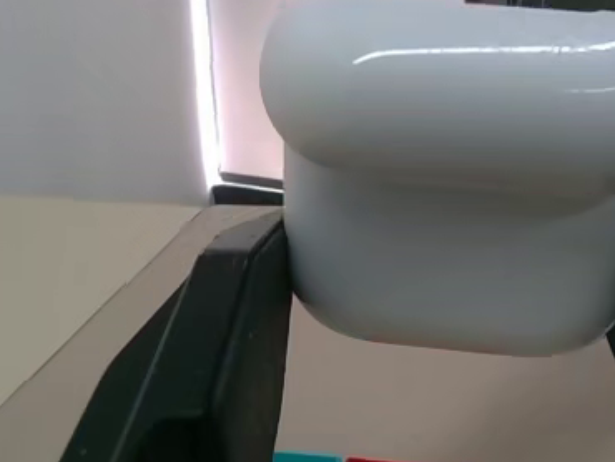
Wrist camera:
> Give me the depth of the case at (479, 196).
Roughly 8.2 centimeters.
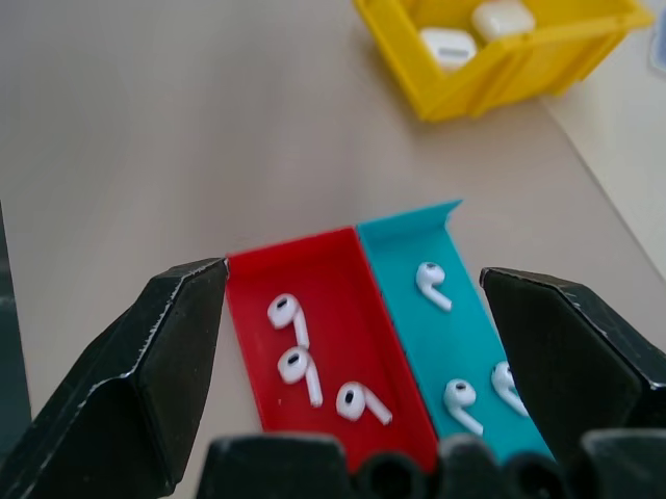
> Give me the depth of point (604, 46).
Roughly 28.5 centimeters.
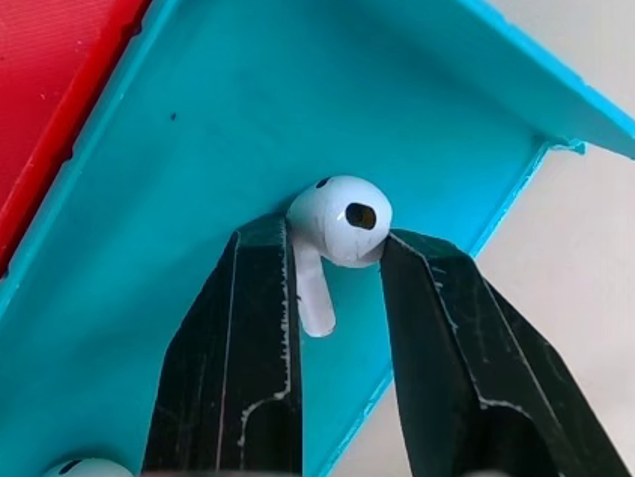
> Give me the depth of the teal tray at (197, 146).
Roughly 10.3 centimeters.
